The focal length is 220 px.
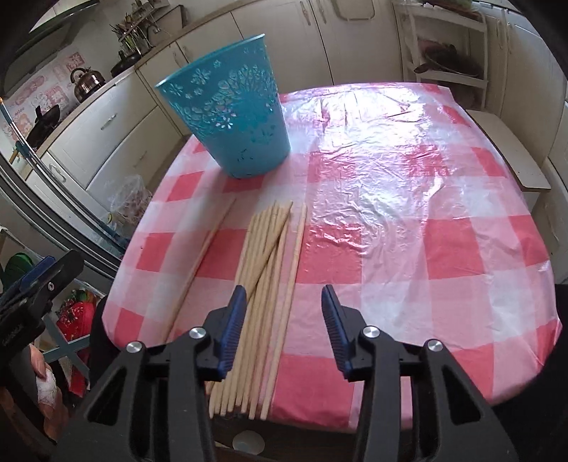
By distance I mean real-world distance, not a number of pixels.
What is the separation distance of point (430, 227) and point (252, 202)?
186 mm

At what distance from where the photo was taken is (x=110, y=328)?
0.629ft

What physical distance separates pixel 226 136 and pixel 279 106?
71 mm

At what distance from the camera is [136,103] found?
949 millimetres

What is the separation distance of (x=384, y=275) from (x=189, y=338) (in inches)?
5.67

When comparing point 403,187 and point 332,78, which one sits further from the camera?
point 332,78

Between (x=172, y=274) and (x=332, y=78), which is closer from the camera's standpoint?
(x=172, y=274)

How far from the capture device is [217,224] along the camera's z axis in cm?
23.5

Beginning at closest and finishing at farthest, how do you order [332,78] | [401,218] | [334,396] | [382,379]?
[382,379], [334,396], [401,218], [332,78]

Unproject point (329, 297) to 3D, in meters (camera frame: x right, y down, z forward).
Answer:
(0.023, 0.030, 0.107)

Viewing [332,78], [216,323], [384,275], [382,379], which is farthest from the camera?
[332,78]

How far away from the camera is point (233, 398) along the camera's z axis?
130mm

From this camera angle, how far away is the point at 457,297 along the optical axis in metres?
0.126

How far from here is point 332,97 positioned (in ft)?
1.074

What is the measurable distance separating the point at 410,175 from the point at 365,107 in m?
0.167

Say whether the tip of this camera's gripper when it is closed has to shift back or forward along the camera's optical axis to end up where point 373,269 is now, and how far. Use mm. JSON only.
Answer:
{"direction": "forward", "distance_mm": 34}

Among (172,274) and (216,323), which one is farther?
(172,274)

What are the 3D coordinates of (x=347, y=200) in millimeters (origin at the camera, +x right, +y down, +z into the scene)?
(63, -37, 206)

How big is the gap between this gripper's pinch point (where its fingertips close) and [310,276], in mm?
51

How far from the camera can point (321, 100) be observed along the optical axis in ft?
1.080

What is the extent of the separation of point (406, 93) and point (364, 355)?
42.3 cm

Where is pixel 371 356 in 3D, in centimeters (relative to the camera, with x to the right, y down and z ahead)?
(3.2, 4.3, 6.7)

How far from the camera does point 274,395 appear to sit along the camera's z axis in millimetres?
129

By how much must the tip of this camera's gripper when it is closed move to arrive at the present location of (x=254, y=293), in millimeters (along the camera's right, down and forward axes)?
(-26, 11, 53)

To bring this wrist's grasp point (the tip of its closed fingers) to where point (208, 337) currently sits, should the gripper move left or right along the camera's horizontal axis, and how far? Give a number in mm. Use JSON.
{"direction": "left", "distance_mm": 31}

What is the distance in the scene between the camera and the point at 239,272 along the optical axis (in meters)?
0.195

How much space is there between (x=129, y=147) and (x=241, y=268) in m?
1.323
